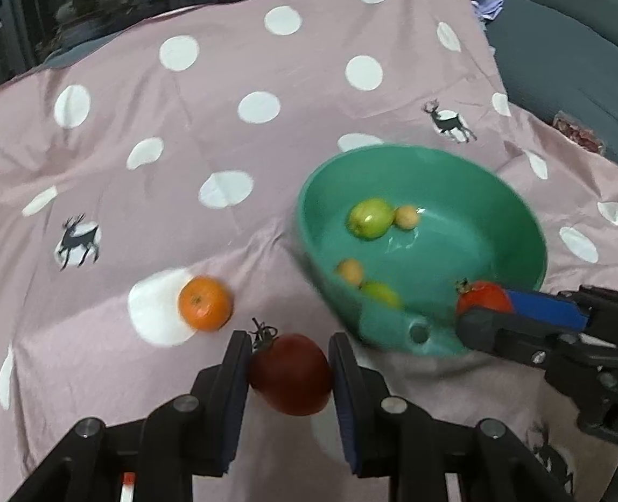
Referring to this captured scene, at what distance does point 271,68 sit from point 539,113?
0.544 meters

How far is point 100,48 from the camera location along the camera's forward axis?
0.400m

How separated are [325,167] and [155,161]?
0.296 metres

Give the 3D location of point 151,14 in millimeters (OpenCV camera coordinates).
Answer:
(-554, -863, 866)

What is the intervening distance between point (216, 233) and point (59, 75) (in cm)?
41.1

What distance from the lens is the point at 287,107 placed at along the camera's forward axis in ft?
1.678

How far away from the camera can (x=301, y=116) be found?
0.504 meters

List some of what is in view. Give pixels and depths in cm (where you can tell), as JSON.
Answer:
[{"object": "dotted pink cloth", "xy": [88, 208], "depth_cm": 38.0}, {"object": "green bowl", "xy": [422, 338], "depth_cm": 17.7}, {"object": "orange", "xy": [206, 303], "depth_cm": 24.3}, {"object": "dark red tomato", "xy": [291, 374], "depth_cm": 10.1}, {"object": "grey sofa", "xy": [616, 42]}]

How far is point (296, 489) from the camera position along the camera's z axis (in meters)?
0.171

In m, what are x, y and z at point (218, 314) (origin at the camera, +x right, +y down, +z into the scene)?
(-0.071, 0.049, 0.248)

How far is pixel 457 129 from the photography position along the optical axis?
1.698ft

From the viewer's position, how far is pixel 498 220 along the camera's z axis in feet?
0.935

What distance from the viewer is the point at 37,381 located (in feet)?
0.650

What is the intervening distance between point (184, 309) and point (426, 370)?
19.3 cm

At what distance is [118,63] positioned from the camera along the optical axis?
0.420m

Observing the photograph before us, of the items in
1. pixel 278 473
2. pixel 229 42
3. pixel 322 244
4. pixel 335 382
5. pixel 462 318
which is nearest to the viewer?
pixel 335 382

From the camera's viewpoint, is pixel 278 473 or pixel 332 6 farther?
pixel 332 6

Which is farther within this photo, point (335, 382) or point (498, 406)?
point (498, 406)
